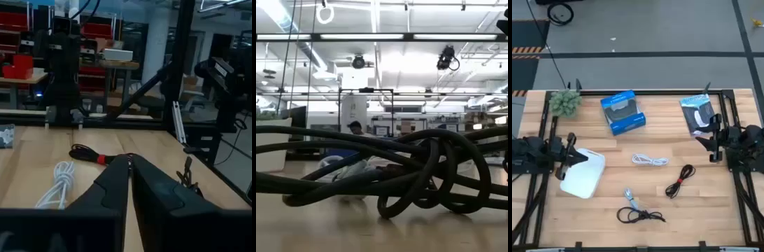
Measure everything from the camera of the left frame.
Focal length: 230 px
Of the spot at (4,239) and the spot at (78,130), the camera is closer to the spot at (4,239).
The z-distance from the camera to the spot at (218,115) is 861 millimetres.
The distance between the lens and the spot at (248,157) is 2618 millimetres.
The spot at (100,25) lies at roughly 3809 millimetres from the camera.
